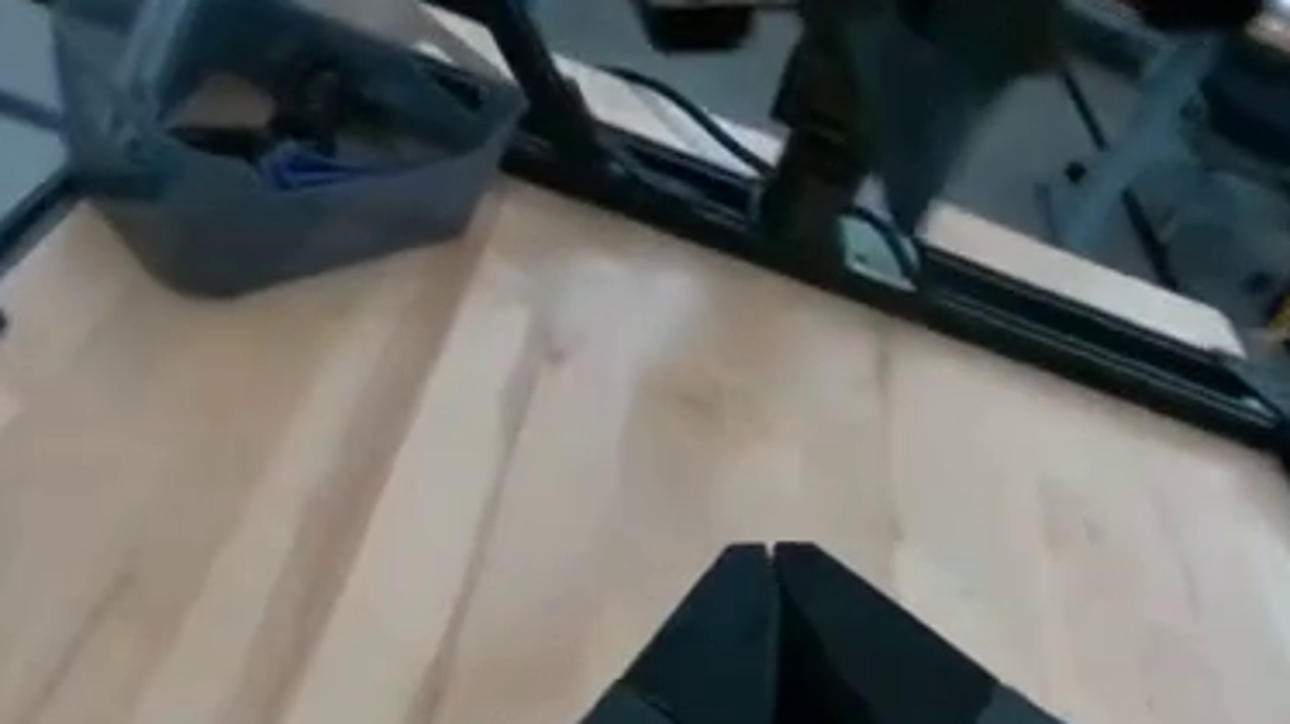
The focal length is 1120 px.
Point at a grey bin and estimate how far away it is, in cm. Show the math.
Location: (225, 236)
Edge pixels: (70, 145), (507, 135)
Apparent size = √((507 − 70)² + (145 − 135)²) = 437 px
True size ≈ 20.0 cm
Distance from the camera = focal length × true size ÷ apparent size = 1120 × 20.0 ÷ 437 = 51.3 cm
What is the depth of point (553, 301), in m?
0.588
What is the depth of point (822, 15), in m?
0.306
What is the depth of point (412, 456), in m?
0.474
